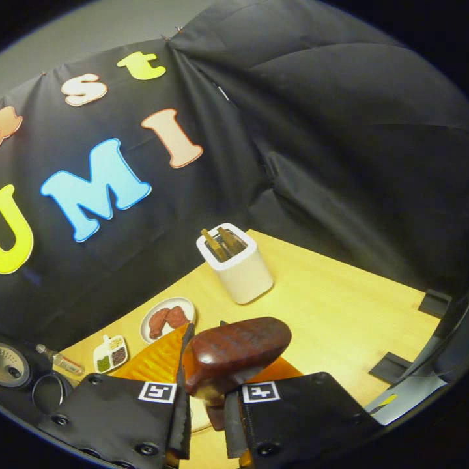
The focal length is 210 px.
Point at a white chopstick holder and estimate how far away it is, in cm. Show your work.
Location: (237, 266)
Edges: (215, 274), (257, 245)
Apparent size = √((257 − 215)² + (274 − 245)²) = 51 px
Actual size ≈ 12.1 cm
Distance = focal length × actual size / apparent size = 210 × 12.1 / 51 = 49.8 cm
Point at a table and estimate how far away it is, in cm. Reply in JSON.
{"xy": [343, 306], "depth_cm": 36.7}
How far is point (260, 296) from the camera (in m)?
0.527
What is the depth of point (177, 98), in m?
0.723
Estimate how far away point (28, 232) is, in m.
0.546
